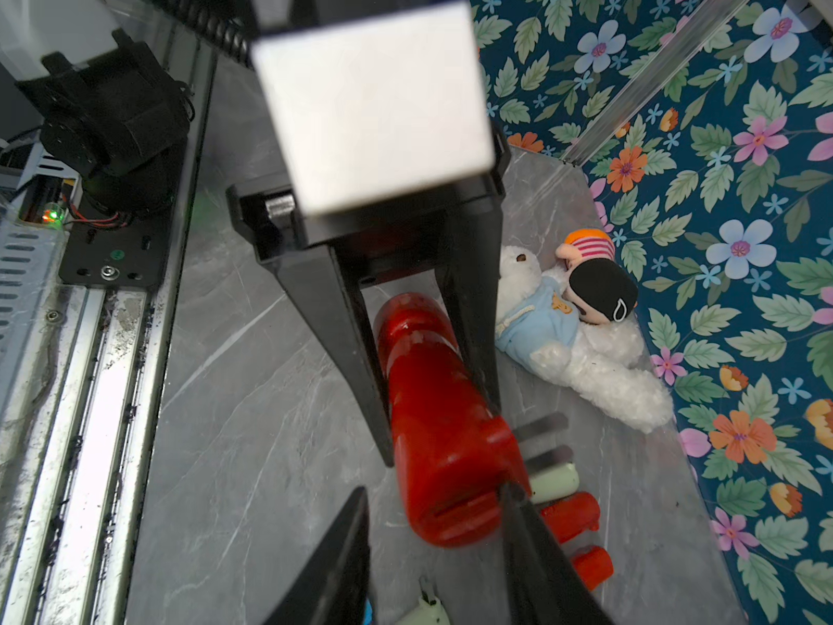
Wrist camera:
lateral correction for the white plush located at x=590, y=367:
right
camera depth of the white plush located at x=590, y=367:
16.5 inches
